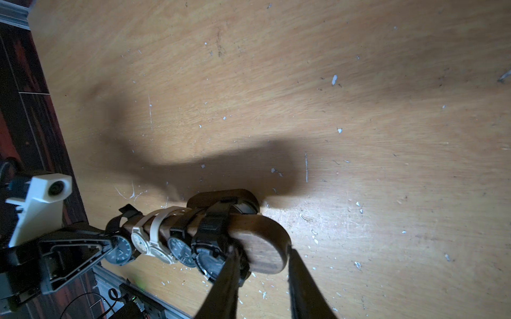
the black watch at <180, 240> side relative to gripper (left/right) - Left.
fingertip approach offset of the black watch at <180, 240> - 0.059 m.
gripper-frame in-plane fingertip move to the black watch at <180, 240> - Left 0.078 m, down 0.058 m.
